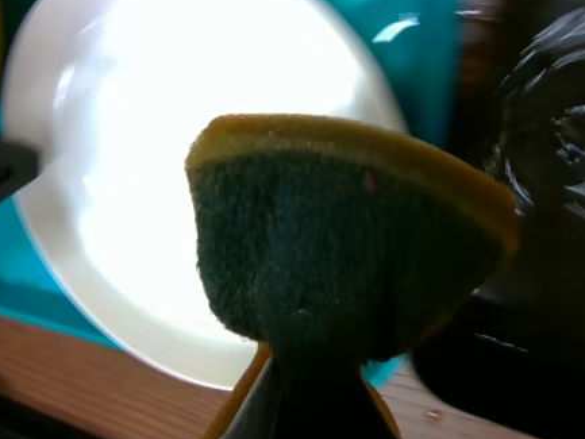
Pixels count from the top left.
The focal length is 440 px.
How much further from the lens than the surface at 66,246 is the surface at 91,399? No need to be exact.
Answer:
approx. 7cm
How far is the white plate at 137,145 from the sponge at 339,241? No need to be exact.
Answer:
approx. 16cm
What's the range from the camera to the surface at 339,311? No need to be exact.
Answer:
approx. 7cm
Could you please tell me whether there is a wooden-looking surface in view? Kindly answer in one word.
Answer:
Yes
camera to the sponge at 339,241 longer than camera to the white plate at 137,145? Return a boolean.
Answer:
false
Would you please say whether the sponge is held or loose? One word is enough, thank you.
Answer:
Held
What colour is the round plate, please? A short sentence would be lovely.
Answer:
The round plate is white.
